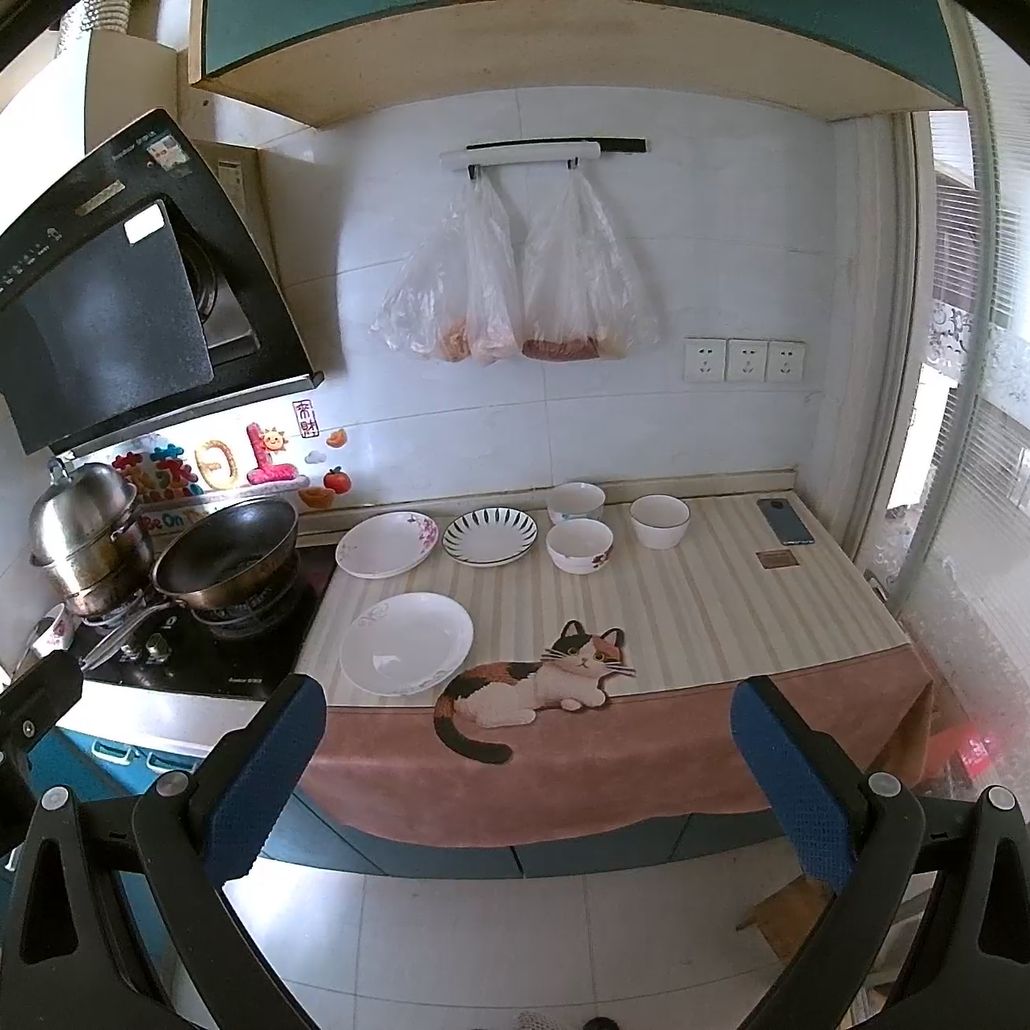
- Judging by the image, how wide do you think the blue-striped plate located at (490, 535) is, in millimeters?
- 185mm.
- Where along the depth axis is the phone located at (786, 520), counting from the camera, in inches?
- 36in.
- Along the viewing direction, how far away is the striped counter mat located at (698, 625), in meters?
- 0.71m.
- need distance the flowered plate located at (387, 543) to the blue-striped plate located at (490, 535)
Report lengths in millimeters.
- 208mm.
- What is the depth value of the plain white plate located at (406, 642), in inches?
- 29in.
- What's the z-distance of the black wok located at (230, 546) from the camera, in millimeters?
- 820mm.
